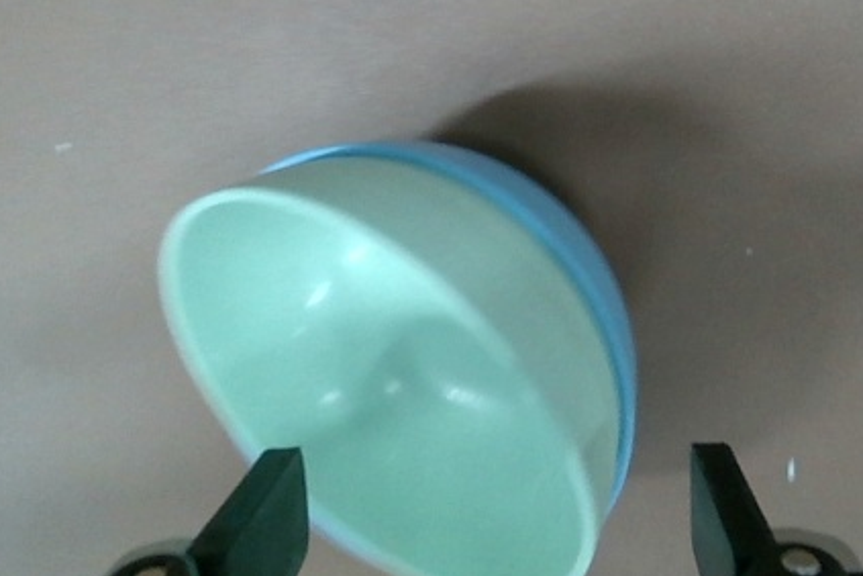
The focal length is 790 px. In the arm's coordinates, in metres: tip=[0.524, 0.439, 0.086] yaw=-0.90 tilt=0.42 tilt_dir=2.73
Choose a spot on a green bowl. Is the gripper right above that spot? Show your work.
Green bowl: pixel (392, 374)
Going straight down, the gripper lands at: (618, 293)
Error right in the image: about -0.063 m
Error up in the image: about -0.024 m
Image right, in the arm's axes = (cos(yaw), sin(yaw)) = (cos(-0.90), sin(-0.90)) = (0.622, -0.783)
Image up, in the arm's axes = (-sin(yaw), cos(yaw)) = (0.783, 0.622)
Move = error right * image right + error up * image up = -0.063 * (0.622, -0.783) + (-0.024) * (0.783, 0.622) = (-0.058, 0.034) m
Target = tip + move = (0.524, 0.439) + (-0.058, 0.034) = (0.466, 0.473) m
Length of the move = sqrt((-0.058)^2 + 0.034^2) = 0.067 m
Lined up (within 0.02 m)? 0.067 >= 0.02, so no
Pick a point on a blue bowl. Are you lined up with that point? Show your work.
Blue bowl: pixel (592, 282)
Going straight down, the gripper lands at: (618, 293)
Error right in the image: about 0.008 m, ignoring height (the point only appears left of the landing spot because of the viewpoint)
Error up in the image: about 0.026 m
Image right, in the arm's axes = (cos(yaw), sin(yaw)) = (cos(-0.90), sin(-0.90)) = (0.622, -0.783)
Image up, in the arm's axes = (-sin(yaw), cos(yaw)) = (0.783, 0.622)
Move = error right * image right + error up * image up = 0.008 * (0.622, -0.783) + 0.026 * (0.783, 0.622) = (0.025, 0.010) m
Target = tip + move = (0.524, 0.439) + (0.025, 0.010) = (0.549, 0.449) m
Length of the move = sqrt(0.025^2 + 0.010^2) = 0.027 m
Lined up (within 0.02 m)? 0.027 >= 0.02, so no
